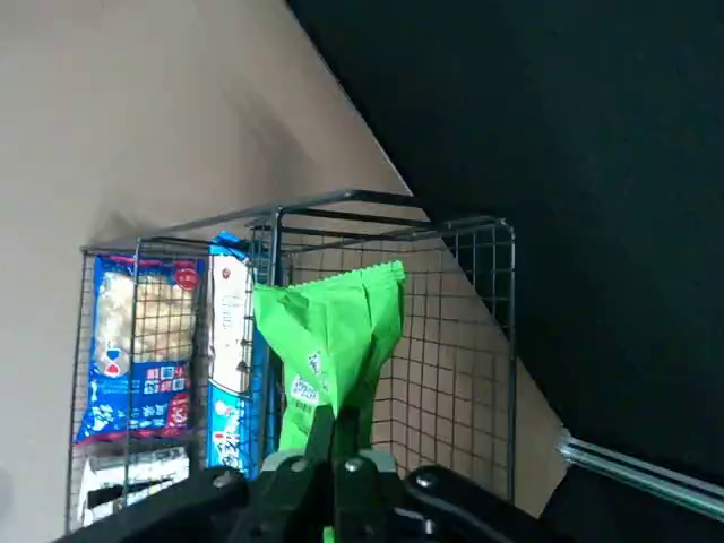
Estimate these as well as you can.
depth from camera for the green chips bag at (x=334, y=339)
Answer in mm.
150mm from the camera.

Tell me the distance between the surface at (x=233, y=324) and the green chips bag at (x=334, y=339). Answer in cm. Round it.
I get 24cm.

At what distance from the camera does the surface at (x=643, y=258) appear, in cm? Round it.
Roughly 53cm from the viewpoint.

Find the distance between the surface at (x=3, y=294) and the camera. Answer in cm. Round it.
About 45cm.

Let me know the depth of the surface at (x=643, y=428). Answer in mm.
737mm from the camera.

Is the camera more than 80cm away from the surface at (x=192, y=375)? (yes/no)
no

